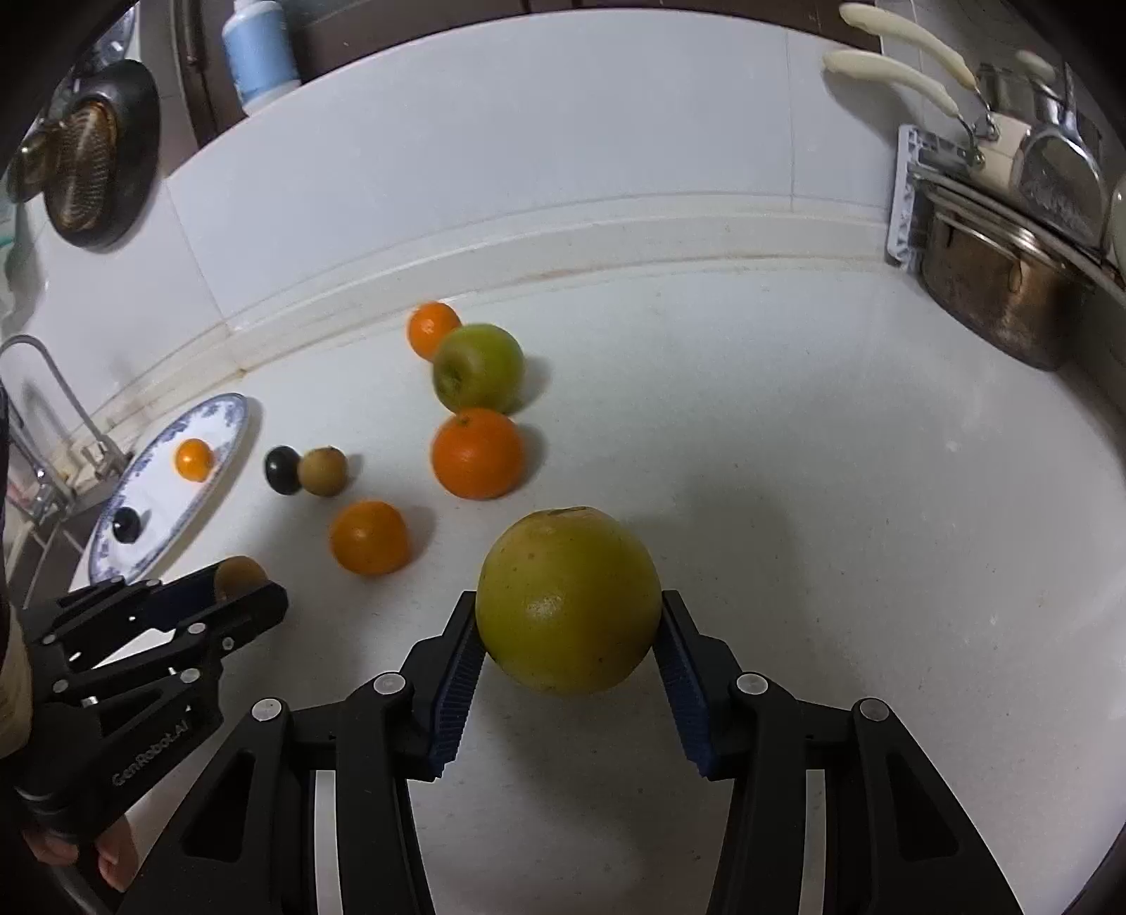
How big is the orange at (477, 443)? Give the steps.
Real size ≈ 3.9 cm
Opposite edges: (477, 407), (477, 499)
Size in pixels = 499 − 407 = 92 px
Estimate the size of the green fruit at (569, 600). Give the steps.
Real size ≈ 4.2 cm
Opposite edges: (476, 600), (660, 600)
Size in pixels = 660 − 476 = 184 px
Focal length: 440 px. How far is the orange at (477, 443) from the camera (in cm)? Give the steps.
Depth = focal length × real size / size in pixels = 440 × 3.9 / 92 = 18.7 cm
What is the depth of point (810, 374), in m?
0.218
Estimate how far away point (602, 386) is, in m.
0.232
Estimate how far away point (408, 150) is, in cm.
25.6
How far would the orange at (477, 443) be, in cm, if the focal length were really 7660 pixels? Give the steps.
Depth = focal length × real size / size in pixels = 7660 × 3.9 / 92 = 324.7 cm
